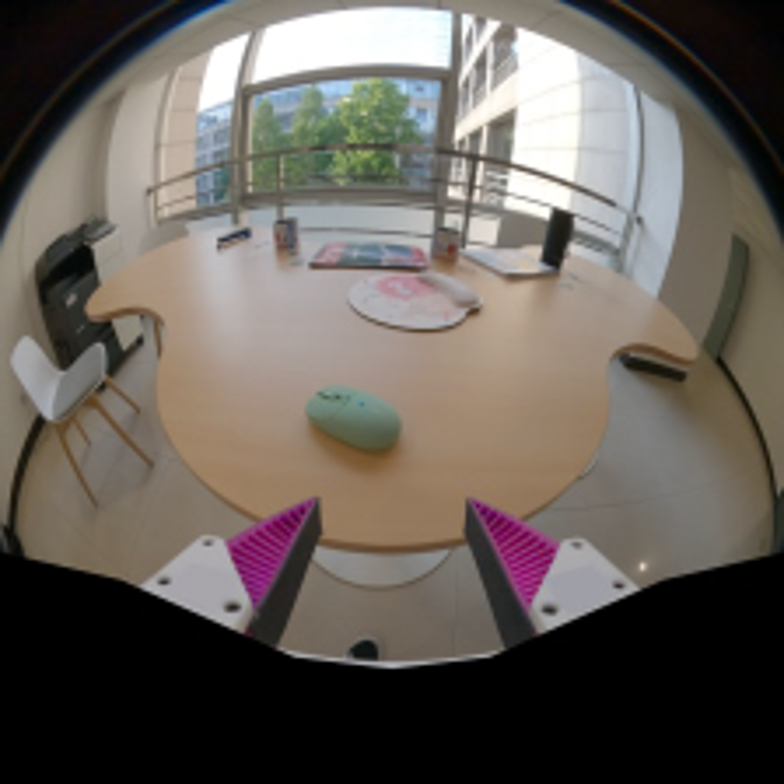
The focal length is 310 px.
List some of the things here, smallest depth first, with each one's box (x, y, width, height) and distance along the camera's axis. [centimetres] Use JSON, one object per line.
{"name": "green computer mouse", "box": [308, 385, 94, 67], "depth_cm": 29.2}
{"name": "round pink mouse pad", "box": [350, 273, 119, 56], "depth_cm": 53.7}
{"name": "white computer mouse", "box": [416, 270, 67, 42], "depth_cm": 56.1}
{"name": "pen holder cup", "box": [430, 228, 28, 34], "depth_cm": 69.7}
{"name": "colorful rectangular book", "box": [308, 242, 119, 28], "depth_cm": 72.3}
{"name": "pen holder cup", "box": [273, 217, 25, 31], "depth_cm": 72.8}
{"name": "black rectangular speaker", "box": [542, 206, 32, 64], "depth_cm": 76.8}
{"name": "white notebook", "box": [462, 245, 98, 31], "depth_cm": 77.8}
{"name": "white chair", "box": [140, 220, 49, 137], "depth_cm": 124.6}

